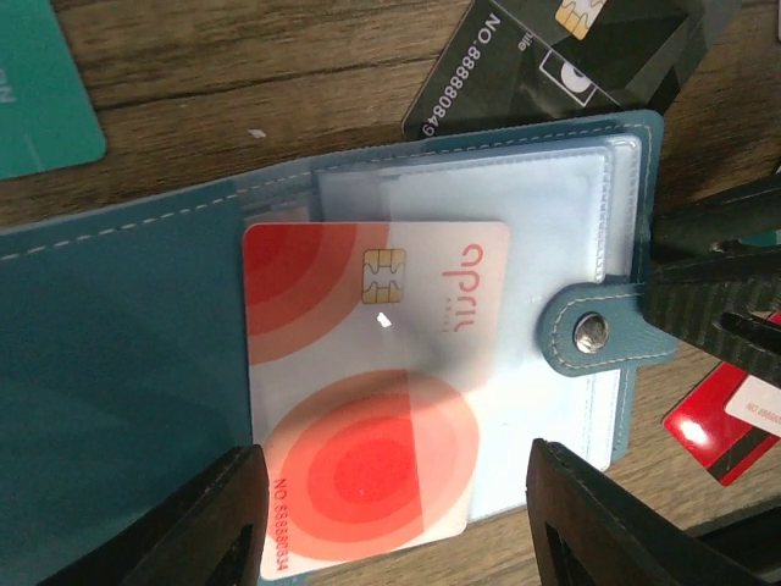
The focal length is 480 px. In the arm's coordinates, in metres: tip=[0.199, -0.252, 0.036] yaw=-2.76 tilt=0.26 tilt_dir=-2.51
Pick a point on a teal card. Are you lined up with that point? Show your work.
Teal card: at (50, 128)
Where the gripper would land: (382, 428)
Offset right in the image: about -0.057 m
Offset up in the image: about 0.065 m
Image right, in the arm's axes = (cos(yaw), sin(yaw)) = (cos(-2.76), sin(-2.76)) = (-0.928, -0.372)
Image up, in the arm's axes = (-sin(yaw), cos(yaw)) = (0.372, -0.928)
Move = offset right * image right + offset up * image up = -0.057 * (-0.928, -0.372) + 0.065 * (0.372, -0.928) = (0.077, -0.039) m
Goal = tip + move = (0.199, -0.252) + (0.077, -0.039) = (0.276, -0.291) m
Length of the move = sqrt(0.077^2 + (-0.039)^2) = 0.086 m
Lined up (within 0.02 m)? 0.086 >= 0.02, so no
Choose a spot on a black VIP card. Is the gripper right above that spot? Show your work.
Black VIP card: at (497, 78)
Where the gripper would land: (382, 428)
Offset right in the image: about 0.029 m
Offset up in the image: about 0.073 m
Image right, in the arm's axes = (cos(yaw), sin(yaw)) = (cos(-2.76), sin(-2.76)) = (-0.928, -0.372)
Image up, in the arm's axes = (-sin(yaw), cos(yaw)) = (0.372, -0.928)
Move = offset right * image right + offset up * image up = 0.029 * (-0.928, -0.372) + 0.073 * (0.372, -0.928) = (0.000, -0.079) m
Goal = tip + move = (0.199, -0.252) + (0.000, -0.079) = (0.199, -0.331) m
Length of the move = sqrt(0.000^2 + (-0.079)^2) = 0.079 m
Lined up (within 0.02 m)? 0.079 >= 0.02, so no
